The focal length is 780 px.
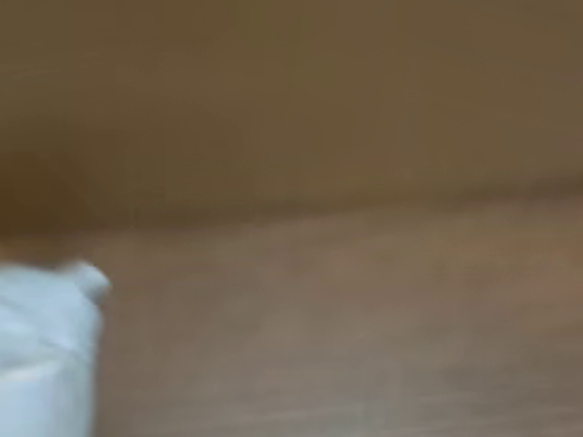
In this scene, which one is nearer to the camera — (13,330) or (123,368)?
(13,330)

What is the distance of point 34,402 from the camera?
31.6 centimetres

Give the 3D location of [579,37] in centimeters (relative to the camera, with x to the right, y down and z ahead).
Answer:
(12.0, -7.7, 37.7)

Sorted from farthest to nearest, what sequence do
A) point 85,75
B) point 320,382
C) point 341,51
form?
point 320,382
point 341,51
point 85,75

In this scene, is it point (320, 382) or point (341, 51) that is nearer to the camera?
point (341, 51)

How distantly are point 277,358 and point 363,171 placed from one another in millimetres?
111

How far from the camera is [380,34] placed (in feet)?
1.132

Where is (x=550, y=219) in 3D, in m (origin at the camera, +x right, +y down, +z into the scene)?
(0.144, 0.002, 0.490)

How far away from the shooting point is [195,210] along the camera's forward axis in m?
0.447

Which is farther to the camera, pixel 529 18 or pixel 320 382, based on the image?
pixel 320 382

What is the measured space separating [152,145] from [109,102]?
1.69 inches

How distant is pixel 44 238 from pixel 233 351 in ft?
0.417

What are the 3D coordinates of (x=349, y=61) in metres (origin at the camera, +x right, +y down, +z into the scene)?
(0.023, -0.067, 0.355)

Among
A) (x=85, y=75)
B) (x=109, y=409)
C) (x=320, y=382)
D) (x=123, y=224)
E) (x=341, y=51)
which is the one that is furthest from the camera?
(x=123, y=224)

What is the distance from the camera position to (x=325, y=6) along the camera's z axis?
0.321 m

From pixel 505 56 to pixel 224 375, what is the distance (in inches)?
7.92

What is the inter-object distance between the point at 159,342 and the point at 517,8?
0.228 metres

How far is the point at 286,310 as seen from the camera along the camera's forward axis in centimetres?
43.5

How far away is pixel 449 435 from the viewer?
414 millimetres

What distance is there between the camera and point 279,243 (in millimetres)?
455

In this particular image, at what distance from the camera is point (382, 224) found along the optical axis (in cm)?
47.2

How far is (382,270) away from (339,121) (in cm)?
10.1

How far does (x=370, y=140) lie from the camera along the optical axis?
41.7 centimetres
